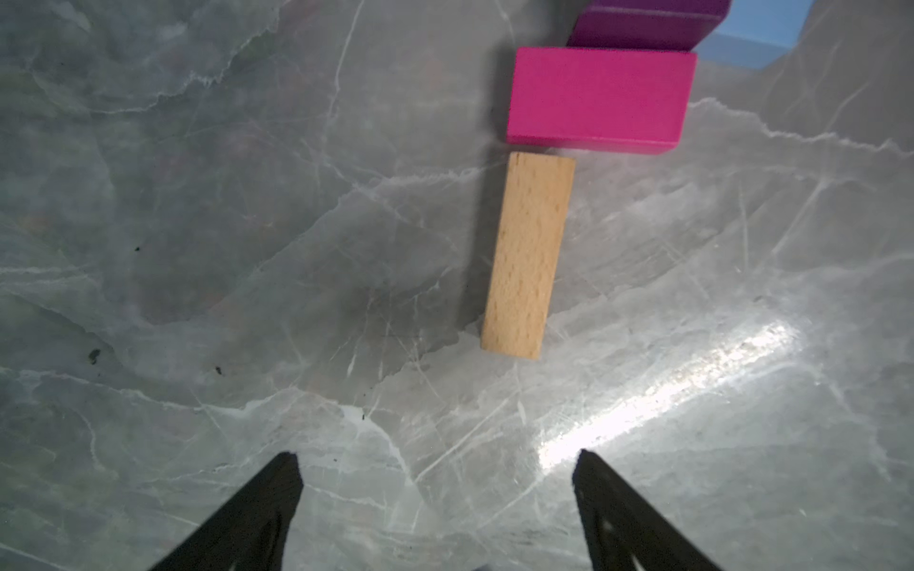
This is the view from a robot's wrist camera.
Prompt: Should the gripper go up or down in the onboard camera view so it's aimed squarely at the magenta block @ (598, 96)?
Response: up

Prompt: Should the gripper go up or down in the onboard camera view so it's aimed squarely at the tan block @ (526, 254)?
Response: up

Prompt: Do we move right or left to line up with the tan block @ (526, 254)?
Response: right

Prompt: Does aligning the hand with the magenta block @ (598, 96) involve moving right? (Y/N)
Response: Y

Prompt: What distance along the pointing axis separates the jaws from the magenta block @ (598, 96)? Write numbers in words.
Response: seventy millimetres

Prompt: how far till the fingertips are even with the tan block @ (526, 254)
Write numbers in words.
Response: fifty-seven millimetres

